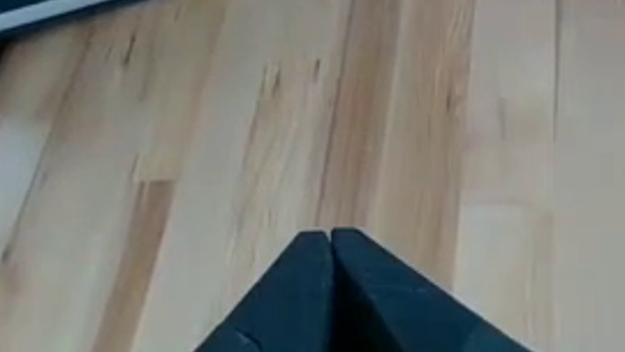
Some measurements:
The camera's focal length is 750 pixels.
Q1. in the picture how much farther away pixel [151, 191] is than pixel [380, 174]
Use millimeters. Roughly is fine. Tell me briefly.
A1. 66 millimetres, approximately.

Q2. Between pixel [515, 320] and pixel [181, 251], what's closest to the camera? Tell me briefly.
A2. Pixel [515, 320], I think.

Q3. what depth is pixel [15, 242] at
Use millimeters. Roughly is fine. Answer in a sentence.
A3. Its depth is about 499 millimetres.

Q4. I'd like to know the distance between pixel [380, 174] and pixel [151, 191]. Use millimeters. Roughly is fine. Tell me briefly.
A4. Just about 152 millimetres.

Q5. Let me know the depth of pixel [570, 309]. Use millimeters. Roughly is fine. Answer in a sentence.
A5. Its depth is about 329 millimetres.

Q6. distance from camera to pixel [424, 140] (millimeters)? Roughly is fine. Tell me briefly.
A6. Approximately 402 millimetres.

